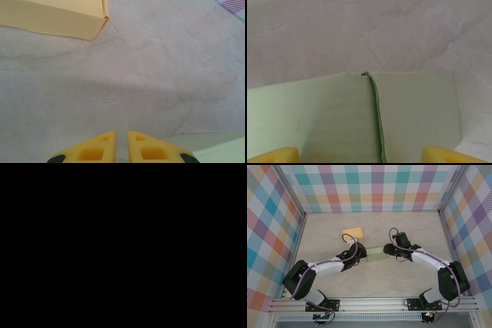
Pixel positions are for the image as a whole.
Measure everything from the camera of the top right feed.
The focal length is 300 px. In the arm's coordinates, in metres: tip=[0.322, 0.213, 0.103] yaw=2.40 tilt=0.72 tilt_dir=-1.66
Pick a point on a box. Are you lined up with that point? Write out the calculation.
Box: pixel (251, 125)
Where the gripper would land if lowered straight down: (360, 162)
Gap right in the picture ≈ -0.041 m
Gap up in the picture ≈ 0.009 m
Picture right, in the arm's axes = (cos(yaw), sin(yaw)) = (cos(2.40), sin(2.40)) = (-0.737, 0.675)
Picture up, in the arm's axes = (-sin(yaw), cos(yaw)) = (-0.675, -0.737)
Move = gap right × picture right + gap up × picture up = -0.041 × (-0.737, 0.675) + 0.009 × (-0.675, -0.737) = (0.024, -0.034) m
Target = tip + move = (0.322, 0.213) + (0.024, -0.034) = (0.346, 0.179) m
Length of the move = √(0.024² + (-0.034)²) = 0.042 m
Lined up (within 0.02 m)? 0.042 ≥ 0.02, so no
